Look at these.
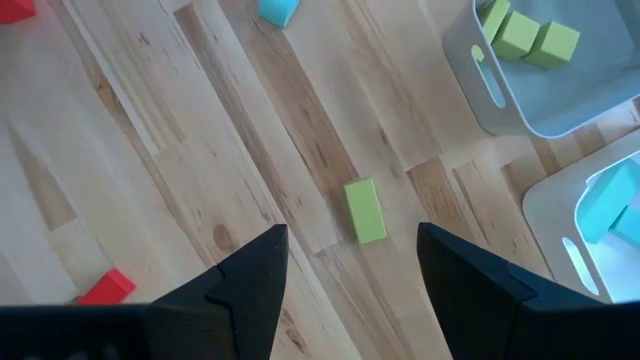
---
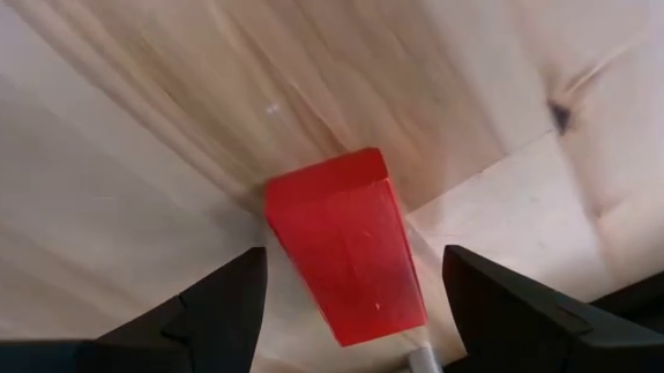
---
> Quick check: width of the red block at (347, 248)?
Just about 2.9 cm.
